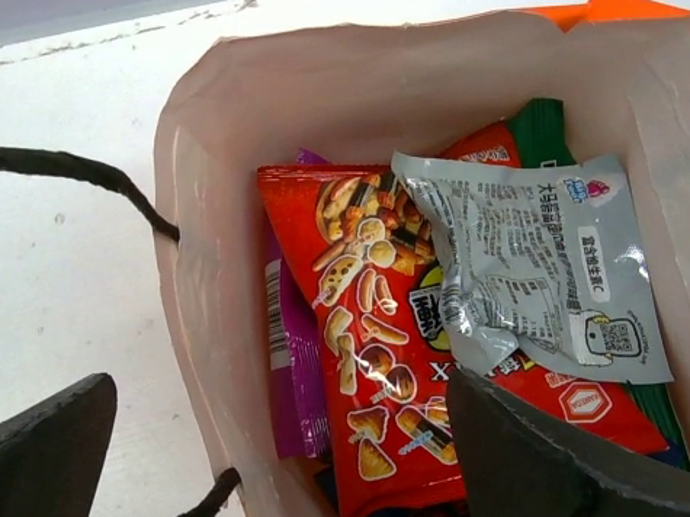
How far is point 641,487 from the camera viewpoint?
0.244 feet

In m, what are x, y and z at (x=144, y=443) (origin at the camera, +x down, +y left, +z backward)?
(0.122, 0.132, -0.360)

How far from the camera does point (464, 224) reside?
20.2 centimetres

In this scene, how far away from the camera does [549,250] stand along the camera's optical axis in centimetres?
20.9

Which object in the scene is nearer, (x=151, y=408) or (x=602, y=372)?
(x=602, y=372)

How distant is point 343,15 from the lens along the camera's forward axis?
489 millimetres

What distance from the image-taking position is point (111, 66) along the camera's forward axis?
1.465 ft

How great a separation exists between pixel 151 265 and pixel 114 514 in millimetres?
168

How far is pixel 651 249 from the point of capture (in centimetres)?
20.2

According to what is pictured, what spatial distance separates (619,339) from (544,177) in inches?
2.54

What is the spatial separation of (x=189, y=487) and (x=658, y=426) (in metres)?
0.28

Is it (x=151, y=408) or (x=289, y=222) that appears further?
(x=151, y=408)

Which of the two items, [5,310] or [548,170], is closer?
[548,170]

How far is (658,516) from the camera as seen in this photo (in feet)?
0.21

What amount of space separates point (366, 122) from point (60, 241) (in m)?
0.28

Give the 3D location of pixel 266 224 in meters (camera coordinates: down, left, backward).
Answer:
(-0.014, 0.033, -0.234)

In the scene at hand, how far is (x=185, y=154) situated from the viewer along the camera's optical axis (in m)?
0.18

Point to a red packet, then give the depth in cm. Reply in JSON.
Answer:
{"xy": [376, 355], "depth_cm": 19.0}
